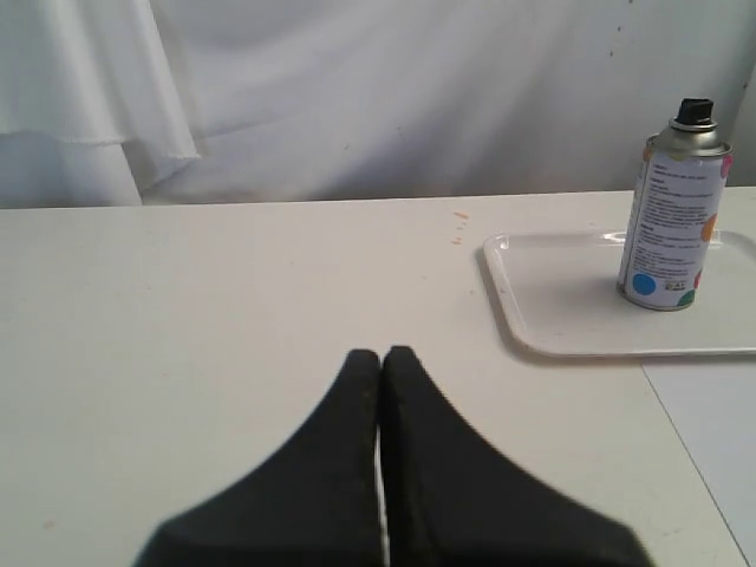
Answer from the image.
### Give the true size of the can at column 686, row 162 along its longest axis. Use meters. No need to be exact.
approx. 0.16 m

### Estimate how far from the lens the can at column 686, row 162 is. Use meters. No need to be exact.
approx. 0.42 m

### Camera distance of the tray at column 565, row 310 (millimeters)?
approx. 481 mm

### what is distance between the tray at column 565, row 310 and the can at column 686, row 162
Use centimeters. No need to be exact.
approx. 14 cm

